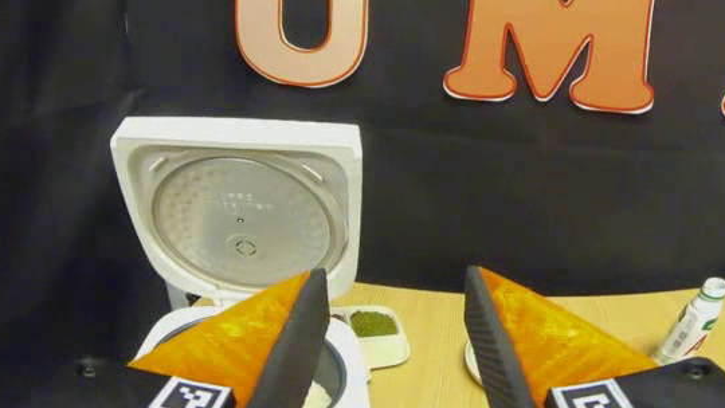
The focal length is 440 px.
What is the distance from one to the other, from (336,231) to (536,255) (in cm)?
49.5

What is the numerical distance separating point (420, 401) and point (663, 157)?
0.584 m

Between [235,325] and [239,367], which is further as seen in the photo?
[235,325]

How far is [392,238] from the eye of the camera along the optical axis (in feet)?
2.769

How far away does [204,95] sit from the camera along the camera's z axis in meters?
0.883

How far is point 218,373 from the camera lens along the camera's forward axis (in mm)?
100

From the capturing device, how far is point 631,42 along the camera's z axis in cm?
54.0

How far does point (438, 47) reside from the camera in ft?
2.136

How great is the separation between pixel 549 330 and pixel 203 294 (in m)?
0.483

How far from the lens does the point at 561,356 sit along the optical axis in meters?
0.099

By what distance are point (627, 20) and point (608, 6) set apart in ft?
0.137

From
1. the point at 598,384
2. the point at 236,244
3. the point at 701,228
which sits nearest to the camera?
the point at 598,384

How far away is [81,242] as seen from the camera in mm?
835

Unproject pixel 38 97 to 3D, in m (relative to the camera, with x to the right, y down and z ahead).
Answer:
(-0.645, -0.185, 0.648)

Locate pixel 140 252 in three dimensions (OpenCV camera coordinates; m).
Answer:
(-0.593, 0.181, 1.054)

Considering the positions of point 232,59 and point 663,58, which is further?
point 232,59

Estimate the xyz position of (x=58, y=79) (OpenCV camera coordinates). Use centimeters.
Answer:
(-63.2, -23.8, 68.8)

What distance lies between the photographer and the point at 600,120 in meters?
0.618

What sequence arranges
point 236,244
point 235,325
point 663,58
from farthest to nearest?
point 663,58 → point 236,244 → point 235,325

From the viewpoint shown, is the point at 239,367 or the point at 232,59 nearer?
the point at 239,367

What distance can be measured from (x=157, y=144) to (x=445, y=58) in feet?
1.596

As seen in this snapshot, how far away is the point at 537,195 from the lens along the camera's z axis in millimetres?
711

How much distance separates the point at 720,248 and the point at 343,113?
816 millimetres
